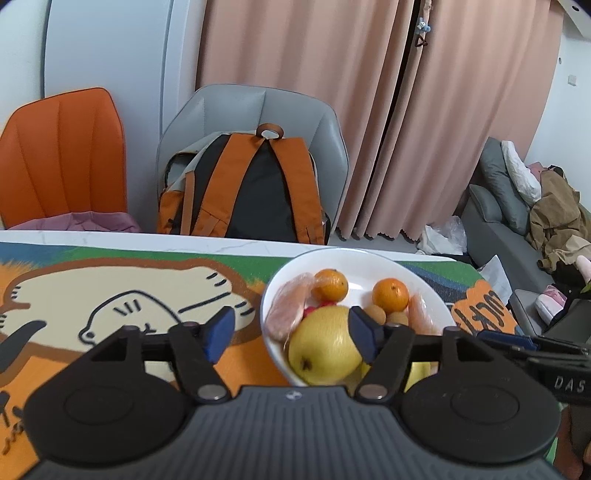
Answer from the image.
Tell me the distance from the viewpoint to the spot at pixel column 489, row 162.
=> 1.6 m
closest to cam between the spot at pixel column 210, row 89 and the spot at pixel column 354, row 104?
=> the spot at pixel column 210, row 89
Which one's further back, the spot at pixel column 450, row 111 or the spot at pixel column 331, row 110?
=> the spot at pixel column 450, row 111
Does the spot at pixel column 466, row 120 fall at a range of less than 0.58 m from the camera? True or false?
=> false
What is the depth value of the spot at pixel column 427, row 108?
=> 1.3 m
